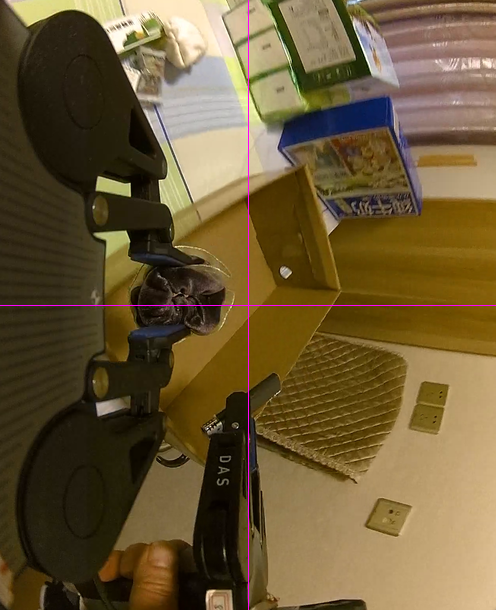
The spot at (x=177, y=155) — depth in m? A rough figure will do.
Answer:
0.35m
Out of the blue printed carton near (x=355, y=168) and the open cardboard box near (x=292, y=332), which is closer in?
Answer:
the open cardboard box
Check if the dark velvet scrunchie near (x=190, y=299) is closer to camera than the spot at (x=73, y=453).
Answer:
no
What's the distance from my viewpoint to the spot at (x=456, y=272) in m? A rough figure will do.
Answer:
0.63m
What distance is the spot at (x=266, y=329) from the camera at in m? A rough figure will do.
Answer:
0.44m
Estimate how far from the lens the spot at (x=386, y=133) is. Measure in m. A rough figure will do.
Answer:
0.38m
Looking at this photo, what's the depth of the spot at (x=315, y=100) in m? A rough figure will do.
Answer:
0.43m
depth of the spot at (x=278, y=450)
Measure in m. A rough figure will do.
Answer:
0.75m
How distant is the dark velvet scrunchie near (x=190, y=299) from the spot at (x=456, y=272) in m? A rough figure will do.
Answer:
0.75m
